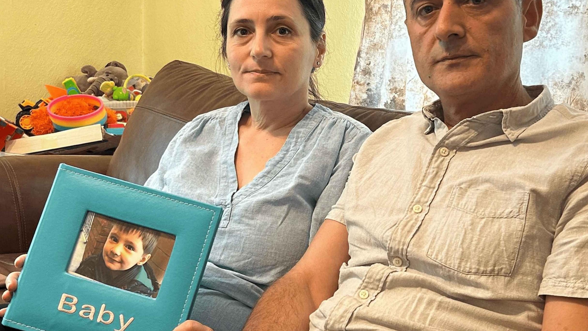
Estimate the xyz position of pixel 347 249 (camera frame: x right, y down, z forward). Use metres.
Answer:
(0.09, 0.15, 1.28)

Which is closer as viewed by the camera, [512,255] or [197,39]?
[512,255]

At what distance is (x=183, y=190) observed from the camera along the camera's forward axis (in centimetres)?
157

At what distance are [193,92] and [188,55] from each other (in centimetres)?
135

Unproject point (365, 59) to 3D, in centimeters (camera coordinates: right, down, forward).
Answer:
(24, -35, 239)

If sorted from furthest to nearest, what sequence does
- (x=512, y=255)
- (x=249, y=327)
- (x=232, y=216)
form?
(x=232, y=216), (x=249, y=327), (x=512, y=255)

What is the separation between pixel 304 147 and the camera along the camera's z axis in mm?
1484

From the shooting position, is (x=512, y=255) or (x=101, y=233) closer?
(x=512, y=255)

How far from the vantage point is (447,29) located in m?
1.18

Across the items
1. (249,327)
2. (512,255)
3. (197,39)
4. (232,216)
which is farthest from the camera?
(197,39)

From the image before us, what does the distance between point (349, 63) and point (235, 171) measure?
1283 mm

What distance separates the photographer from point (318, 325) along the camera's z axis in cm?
115

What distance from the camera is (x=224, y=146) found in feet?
5.24

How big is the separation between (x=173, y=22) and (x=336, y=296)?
2558 millimetres

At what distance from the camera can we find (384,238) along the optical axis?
1.13 meters

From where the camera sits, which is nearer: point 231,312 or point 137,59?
point 231,312

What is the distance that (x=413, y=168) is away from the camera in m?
1.18

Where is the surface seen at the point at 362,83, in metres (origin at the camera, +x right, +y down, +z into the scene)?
(0.23, -0.27, 2.41)

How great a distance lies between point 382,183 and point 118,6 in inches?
106

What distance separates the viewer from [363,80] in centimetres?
241

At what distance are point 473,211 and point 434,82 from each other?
0.27 meters

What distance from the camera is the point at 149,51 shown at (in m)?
3.64

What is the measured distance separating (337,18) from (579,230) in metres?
1.90
